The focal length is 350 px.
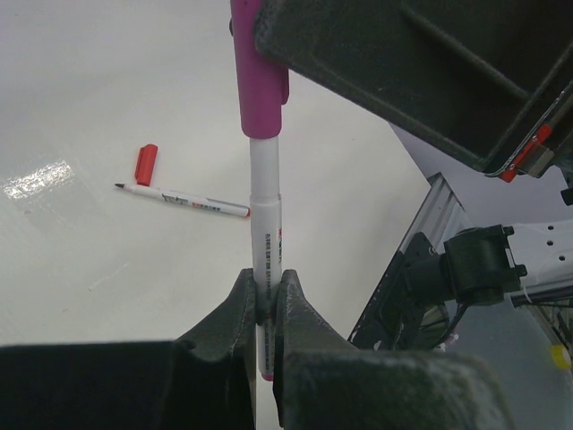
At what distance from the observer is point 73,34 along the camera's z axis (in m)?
0.32

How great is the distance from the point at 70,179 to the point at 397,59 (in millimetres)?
277

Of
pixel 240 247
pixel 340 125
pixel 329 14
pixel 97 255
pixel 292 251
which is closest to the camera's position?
pixel 329 14

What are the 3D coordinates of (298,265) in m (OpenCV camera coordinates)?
(0.009, 0.054, 0.395)

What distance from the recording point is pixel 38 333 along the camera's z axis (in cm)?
22.9

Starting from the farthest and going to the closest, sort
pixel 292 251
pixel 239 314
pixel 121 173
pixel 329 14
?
pixel 292 251
pixel 121 173
pixel 239 314
pixel 329 14

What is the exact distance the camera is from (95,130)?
300 millimetres

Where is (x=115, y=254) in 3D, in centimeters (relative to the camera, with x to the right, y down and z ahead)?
(-14.0, 2.9, 27.6)

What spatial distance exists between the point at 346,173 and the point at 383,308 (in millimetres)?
199

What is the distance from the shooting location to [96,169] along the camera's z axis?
29.0 cm

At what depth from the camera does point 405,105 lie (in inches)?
3.63

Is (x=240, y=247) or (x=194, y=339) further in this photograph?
(x=240, y=247)

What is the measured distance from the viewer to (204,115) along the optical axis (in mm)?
384

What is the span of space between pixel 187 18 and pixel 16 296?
355 millimetres

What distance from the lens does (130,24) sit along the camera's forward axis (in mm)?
363

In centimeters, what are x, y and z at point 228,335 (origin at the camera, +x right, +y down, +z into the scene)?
(-1.5, 2.8, 8.2)

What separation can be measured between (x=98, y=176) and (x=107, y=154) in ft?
0.08

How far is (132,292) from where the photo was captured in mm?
275

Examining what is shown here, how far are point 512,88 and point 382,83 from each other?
0.04 m

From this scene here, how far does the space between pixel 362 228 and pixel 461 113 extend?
1.314 ft

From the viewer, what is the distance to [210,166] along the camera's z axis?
0.36 meters

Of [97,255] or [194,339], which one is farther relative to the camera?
[97,255]
